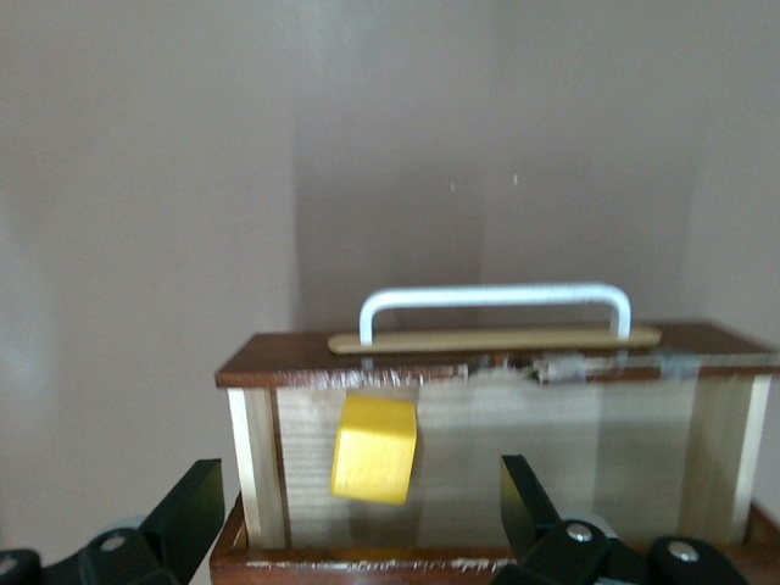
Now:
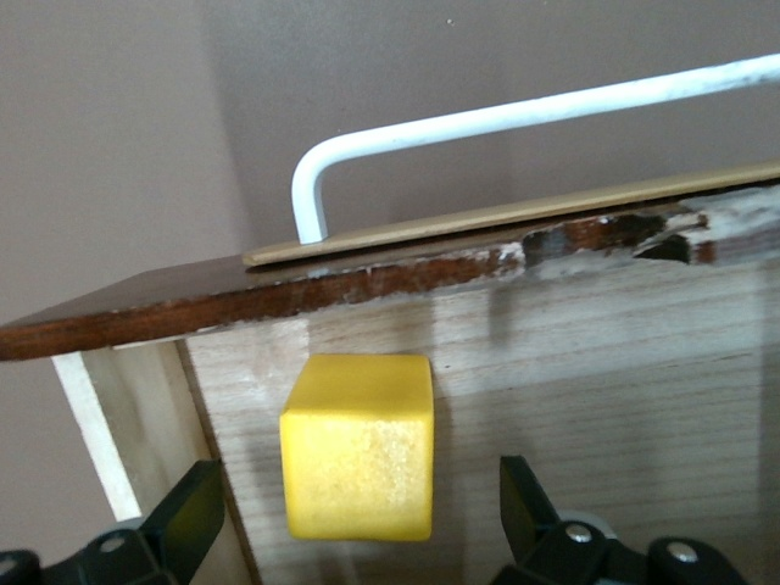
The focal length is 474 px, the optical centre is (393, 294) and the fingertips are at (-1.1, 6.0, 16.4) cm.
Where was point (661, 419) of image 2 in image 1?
[543, 455]
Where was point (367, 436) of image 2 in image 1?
[381, 444]
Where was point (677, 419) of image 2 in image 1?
[552, 455]
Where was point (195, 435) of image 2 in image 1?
[271, 433]
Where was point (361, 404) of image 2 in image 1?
[379, 427]
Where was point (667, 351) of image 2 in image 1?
[548, 417]
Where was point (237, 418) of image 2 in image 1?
[296, 426]
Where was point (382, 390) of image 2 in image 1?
[391, 421]
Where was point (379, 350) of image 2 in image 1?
[386, 396]
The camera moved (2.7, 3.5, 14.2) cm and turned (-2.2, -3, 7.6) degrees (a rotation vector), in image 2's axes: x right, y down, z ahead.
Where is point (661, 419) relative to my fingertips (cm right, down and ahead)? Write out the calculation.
In image 1: (543, 455)
Lens distortion: small
Without the rotation = (543, 455) rotated by (2.2, 3, -7.6) degrees = (588, 415)
Disparity in x = 588 − 661 = -73 px
Pixels from centre = 588 − 393 = 195 px
Depth = (focal length × move right − pixels from centre × move ahead) ÷ disparity = (474 × 2.7 − 195 × 14.2) ÷ (-73) = (1279.8 − 2769) ÷ (-73) = -1489.2 ÷ (-73) = 20.4 cm
Right of the camera ≈ 11.7 cm
Down from the camera ≈ 5.5 cm
Offset = (right, down, depth) − fingertips = (11.7, 5.5, 20.4) − (-1.1, 6.0, 16.4) = (12.8, -0.5, 4.0) cm
Would the fingertips close on that exact spot? no
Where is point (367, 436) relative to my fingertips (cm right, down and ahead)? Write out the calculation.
In image 1: (381, 444)
Lens distortion: small
Without the rotation = (381, 444) rotated by (2.2, 3, -7.6) degrees = (424, 423)
Disparity in x = 424 − 367 = 57 px
Pixels from centre = 424 − 393 = 31 px
Depth = (focal length × move right − pixels from centre × move ahead) ÷ disparity = (474 × 2.7 − 31 × 14.2) ÷ 57 = (1279.8 − 440.2) ÷ 57 = 839.6 ÷ 57 = 14.7 cm
Right of the camera = (x − centre x) × depth ÷ focal length = (367 − 393) × 14.7 ÷ 474 = -0.8 cm
Down from the camera = (y − centre y) × depth ÷ focal length = (436 − 294) × 14.7 ÷ 474 = 4.4 cm
Offset = (right, down, depth) − fingertips = (-0.8, 4.4, 14.7) − (-1.1, 6.0, 16.4) = (0.3, -1.6, -1.7) cm
Would the fingertips close on that exact spot? maybe
